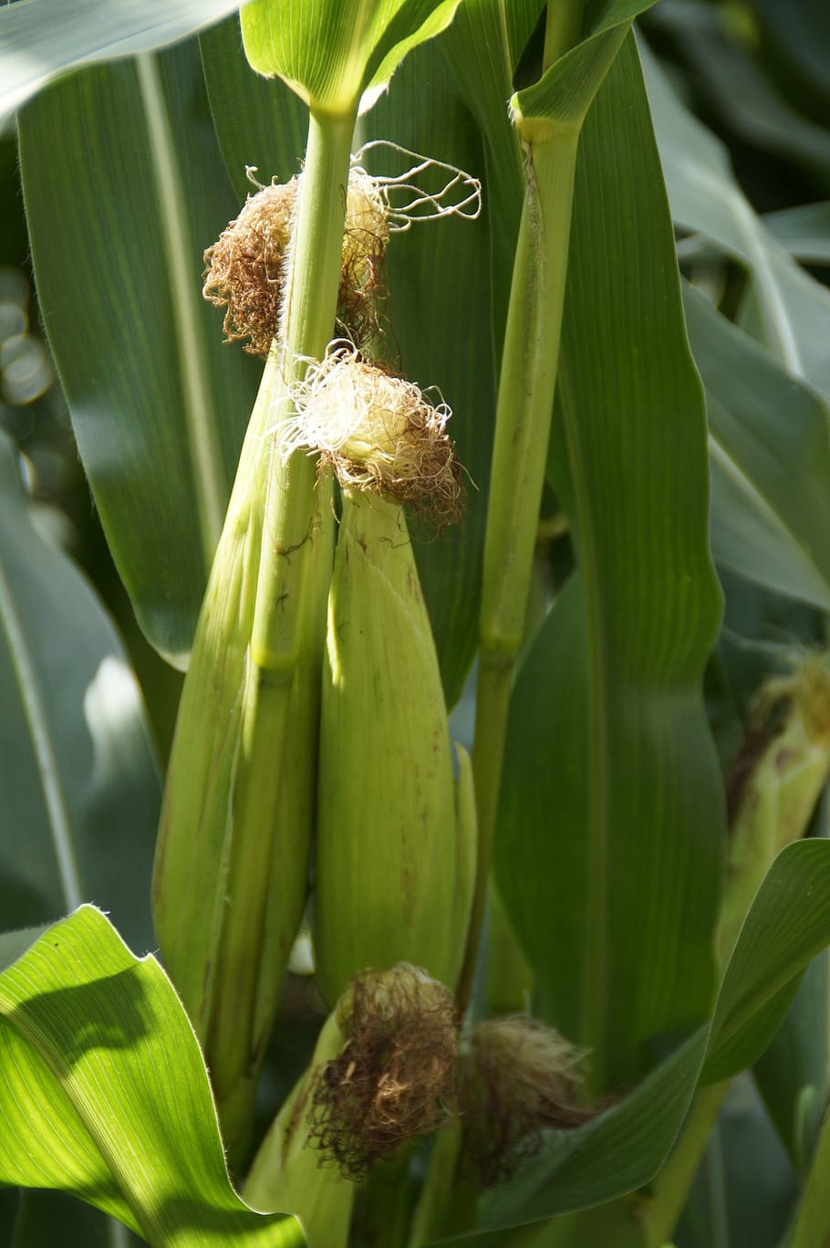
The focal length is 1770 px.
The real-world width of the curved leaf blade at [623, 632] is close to 3 in.
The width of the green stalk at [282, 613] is 1 in.
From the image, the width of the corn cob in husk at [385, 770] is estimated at 2 in.
